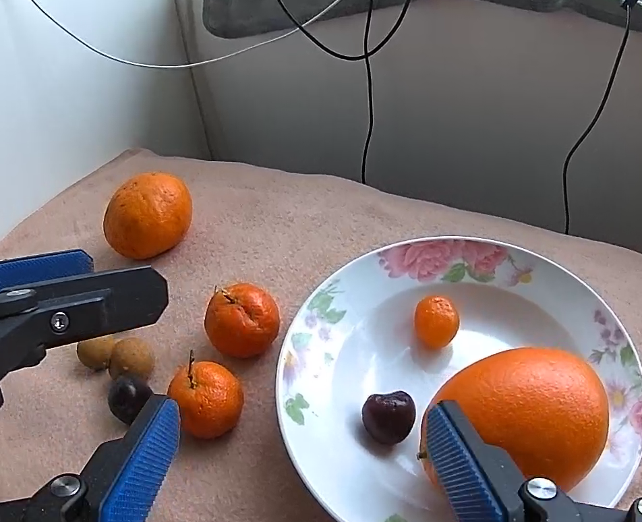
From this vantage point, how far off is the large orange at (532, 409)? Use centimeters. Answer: Roughly 11.6cm from the viewpoint.
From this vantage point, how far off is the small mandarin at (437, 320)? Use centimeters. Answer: Roughly 20.3cm from the viewpoint.
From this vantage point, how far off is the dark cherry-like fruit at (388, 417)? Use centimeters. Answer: Roughly 16.8cm from the viewpoint.
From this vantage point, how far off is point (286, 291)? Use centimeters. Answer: Roughly 26.2cm from the viewpoint.
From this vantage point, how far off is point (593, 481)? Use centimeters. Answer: Roughly 12.6cm from the viewpoint.
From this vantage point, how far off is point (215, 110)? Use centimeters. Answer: Roughly 55.9cm from the viewpoint.
